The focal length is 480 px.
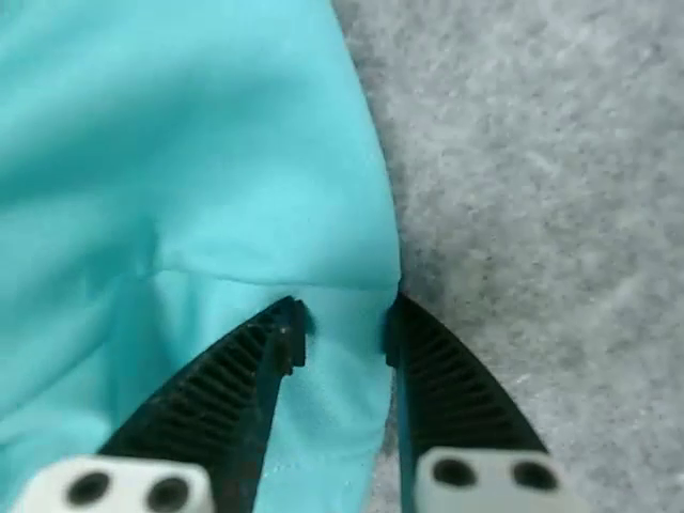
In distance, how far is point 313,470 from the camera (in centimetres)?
14.7

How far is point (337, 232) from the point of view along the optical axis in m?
0.115

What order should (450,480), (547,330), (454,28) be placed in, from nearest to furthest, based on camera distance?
(450,480)
(454,28)
(547,330)

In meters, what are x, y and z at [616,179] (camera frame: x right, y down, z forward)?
(0.063, -0.016, 0.110)

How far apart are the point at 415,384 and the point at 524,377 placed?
58 millimetres

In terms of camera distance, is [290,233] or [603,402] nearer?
[290,233]

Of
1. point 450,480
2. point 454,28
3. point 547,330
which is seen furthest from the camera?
point 547,330

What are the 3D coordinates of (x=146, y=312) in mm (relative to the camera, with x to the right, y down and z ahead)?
(-51, 17, 131)

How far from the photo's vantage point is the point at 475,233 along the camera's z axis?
0.118 m

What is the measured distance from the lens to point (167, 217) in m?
0.119

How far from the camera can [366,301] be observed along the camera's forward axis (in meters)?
0.124

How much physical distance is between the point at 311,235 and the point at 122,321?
0.059m

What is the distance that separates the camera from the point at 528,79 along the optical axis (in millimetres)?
101

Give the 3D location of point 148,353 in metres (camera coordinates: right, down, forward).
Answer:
(-0.052, 0.029, 0.135)

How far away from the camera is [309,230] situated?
0.116 meters

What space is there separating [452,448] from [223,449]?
0.129 feet

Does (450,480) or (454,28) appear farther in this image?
(454,28)

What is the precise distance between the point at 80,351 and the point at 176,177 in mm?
60

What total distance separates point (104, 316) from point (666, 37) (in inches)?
5.76

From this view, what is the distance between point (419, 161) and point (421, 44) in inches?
0.97

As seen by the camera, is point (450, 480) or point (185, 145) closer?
point (450, 480)

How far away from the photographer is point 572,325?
130 mm

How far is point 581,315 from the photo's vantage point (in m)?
0.128
